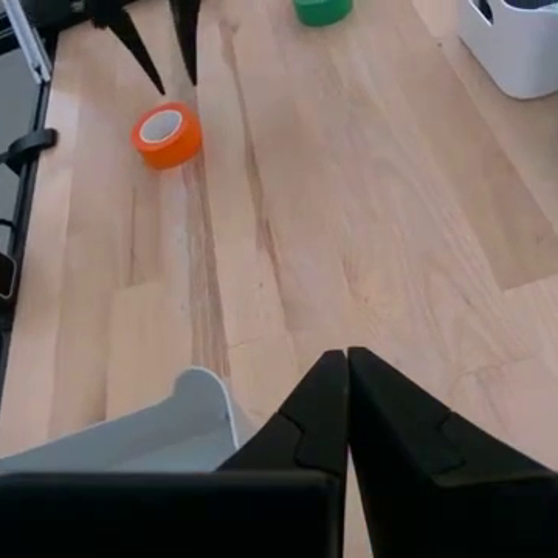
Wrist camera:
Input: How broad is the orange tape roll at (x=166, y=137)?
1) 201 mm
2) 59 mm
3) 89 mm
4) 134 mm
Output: 2) 59 mm
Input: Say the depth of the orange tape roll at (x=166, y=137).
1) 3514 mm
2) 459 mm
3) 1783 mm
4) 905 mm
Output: 2) 459 mm
